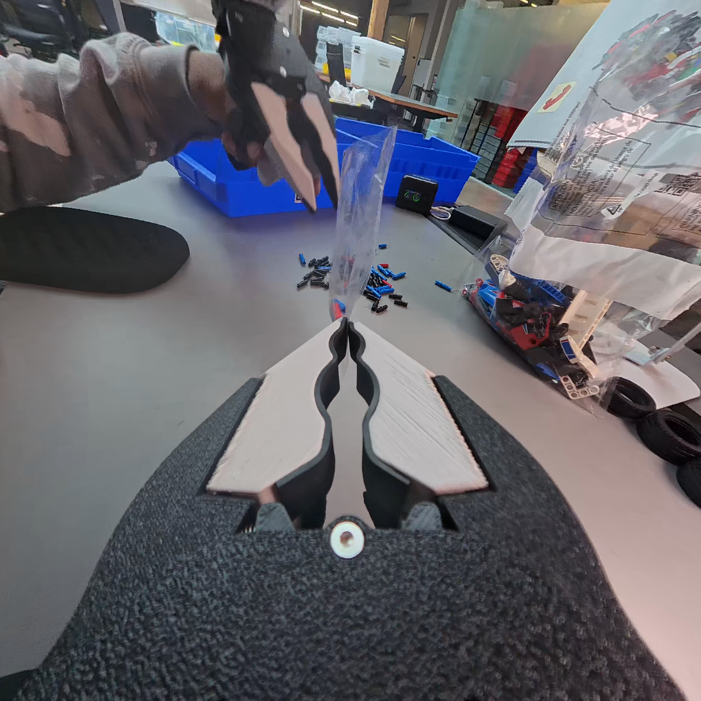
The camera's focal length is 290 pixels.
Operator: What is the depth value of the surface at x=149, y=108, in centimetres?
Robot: 28.6 centimetres
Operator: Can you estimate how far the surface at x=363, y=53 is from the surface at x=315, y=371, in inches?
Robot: 193.9 inches
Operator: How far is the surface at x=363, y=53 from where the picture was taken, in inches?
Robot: 138.1 inches
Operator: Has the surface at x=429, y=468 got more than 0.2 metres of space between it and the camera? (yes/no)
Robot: no
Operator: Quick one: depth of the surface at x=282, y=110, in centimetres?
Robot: 24.6 centimetres
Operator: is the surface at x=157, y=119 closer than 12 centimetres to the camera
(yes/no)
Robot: no
